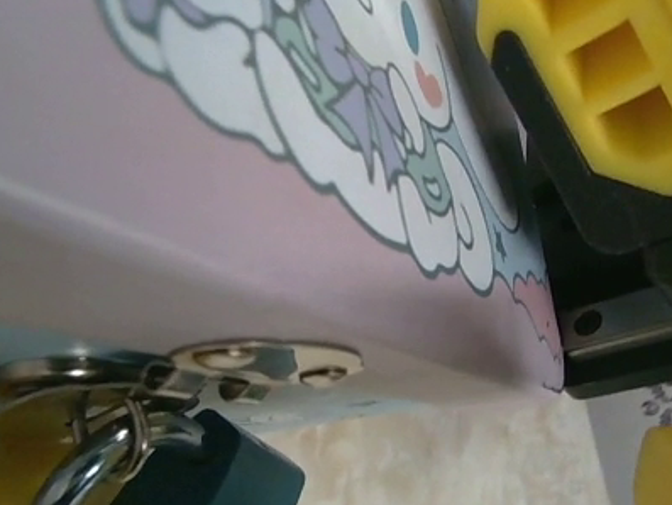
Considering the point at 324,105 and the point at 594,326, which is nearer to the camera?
the point at 324,105

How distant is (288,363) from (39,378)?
0.92 inches

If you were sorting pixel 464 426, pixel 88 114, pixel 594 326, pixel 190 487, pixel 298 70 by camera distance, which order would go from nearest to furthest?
pixel 88 114 → pixel 298 70 → pixel 190 487 → pixel 594 326 → pixel 464 426

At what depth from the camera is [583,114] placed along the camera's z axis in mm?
92

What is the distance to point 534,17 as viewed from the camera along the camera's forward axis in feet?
0.29

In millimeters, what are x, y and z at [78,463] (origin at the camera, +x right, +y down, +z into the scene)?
(-27, 22, 72)

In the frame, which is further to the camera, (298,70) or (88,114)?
(298,70)

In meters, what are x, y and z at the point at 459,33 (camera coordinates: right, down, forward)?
(0.022, -0.038, 0.114)

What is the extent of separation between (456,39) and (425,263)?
0.172ft

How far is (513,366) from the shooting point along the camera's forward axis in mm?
99

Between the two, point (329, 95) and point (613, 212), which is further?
point (613, 212)

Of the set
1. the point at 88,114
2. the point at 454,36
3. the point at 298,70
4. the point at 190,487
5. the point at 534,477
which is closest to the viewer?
the point at 88,114

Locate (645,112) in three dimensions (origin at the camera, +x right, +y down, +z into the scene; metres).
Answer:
(0.045, -0.020, 0.093)

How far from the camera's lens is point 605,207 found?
0.324ft

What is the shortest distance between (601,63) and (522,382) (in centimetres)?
4.9

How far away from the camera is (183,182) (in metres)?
0.04

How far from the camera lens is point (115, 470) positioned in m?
0.07

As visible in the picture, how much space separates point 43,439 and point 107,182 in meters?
0.06

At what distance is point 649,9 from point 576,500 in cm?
42.1

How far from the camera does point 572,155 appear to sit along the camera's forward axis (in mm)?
97

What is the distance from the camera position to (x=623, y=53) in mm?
88

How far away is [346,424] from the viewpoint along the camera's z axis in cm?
20.1

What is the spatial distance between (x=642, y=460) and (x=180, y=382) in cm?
6.5
